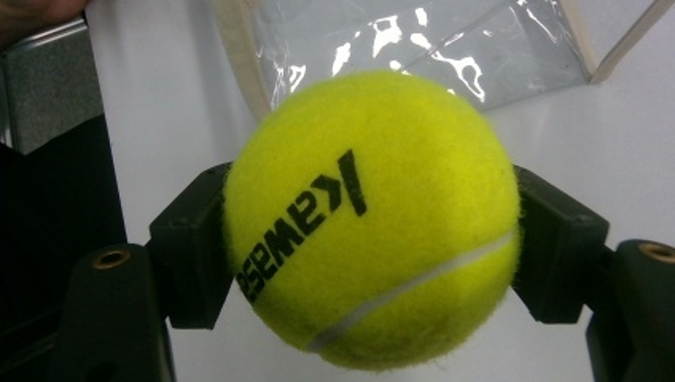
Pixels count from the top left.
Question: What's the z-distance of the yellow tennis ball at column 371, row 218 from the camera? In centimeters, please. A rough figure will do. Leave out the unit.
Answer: 6

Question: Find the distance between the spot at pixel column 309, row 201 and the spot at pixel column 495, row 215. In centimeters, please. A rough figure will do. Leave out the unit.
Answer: 4

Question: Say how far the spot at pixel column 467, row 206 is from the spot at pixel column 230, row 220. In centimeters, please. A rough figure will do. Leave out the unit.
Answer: 5

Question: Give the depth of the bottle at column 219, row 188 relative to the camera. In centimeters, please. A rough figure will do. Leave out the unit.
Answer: not in this picture

